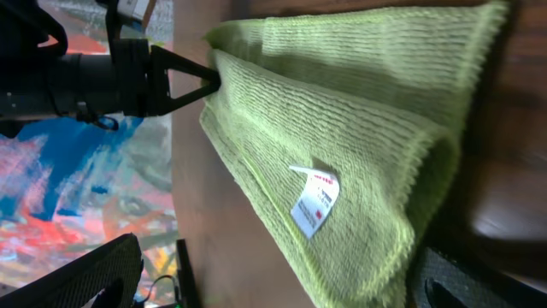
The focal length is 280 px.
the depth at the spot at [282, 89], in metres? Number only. 0.145
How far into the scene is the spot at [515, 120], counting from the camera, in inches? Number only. 2.6
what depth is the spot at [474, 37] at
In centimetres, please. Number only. 7.4
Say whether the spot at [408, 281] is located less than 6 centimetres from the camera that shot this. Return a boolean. false
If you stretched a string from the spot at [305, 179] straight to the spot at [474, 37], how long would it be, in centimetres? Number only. 8.8
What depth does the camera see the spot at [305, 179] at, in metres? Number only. 0.140
